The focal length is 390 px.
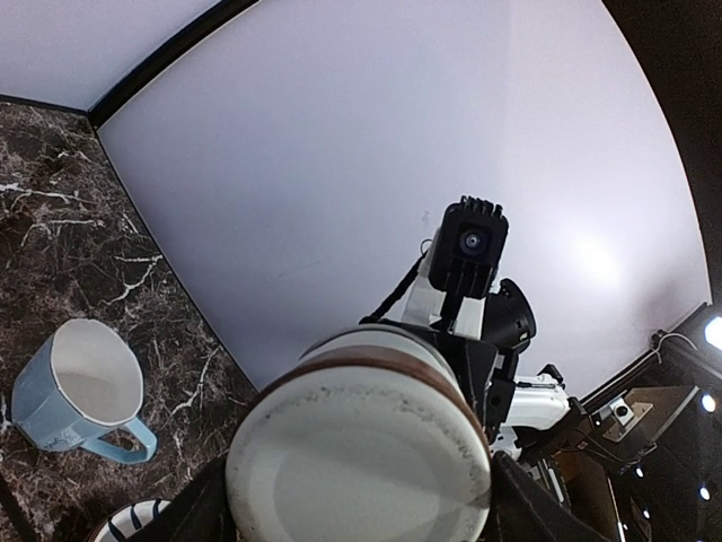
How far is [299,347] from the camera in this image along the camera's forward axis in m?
0.684

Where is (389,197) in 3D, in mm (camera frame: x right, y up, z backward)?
(62, 123, -625)

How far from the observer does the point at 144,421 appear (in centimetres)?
36.2

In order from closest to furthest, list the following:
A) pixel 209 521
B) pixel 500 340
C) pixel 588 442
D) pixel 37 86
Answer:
1. pixel 209 521
2. pixel 500 340
3. pixel 37 86
4. pixel 588 442

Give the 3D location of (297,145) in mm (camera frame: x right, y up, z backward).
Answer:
(-90, 210, -613)

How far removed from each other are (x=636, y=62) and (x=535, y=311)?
54.5cm

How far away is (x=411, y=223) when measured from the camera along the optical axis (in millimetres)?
635

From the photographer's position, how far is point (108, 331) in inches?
9.99

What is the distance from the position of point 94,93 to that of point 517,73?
2.442 ft

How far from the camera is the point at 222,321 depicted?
68.0 centimetres

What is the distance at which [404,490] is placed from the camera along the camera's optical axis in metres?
0.080

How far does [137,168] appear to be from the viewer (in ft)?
2.059

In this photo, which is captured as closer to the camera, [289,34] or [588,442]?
[289,34]

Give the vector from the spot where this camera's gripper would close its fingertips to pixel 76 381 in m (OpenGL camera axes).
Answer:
(-0.182, -0.017, -0.109)

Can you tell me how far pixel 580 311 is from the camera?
0.650 metres

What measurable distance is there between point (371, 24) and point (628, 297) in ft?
2.319

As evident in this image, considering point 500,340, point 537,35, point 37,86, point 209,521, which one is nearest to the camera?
point 209,521

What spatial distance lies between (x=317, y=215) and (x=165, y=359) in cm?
33.1

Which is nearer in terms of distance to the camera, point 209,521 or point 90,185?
point 209,521

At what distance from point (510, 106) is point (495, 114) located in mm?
32

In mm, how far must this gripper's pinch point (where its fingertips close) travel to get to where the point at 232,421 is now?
482

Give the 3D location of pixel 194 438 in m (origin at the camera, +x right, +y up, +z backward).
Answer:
(-0.194, -0.205, -0.422)

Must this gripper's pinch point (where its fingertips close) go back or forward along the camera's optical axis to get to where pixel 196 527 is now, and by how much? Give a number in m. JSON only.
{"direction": "back", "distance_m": 0.025}

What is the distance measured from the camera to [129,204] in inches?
21.73

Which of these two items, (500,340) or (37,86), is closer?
(500,340)

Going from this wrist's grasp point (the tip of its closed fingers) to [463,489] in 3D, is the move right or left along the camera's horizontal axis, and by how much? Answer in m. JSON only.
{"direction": "right", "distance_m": 0.024}

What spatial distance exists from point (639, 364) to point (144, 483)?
35.32 inches
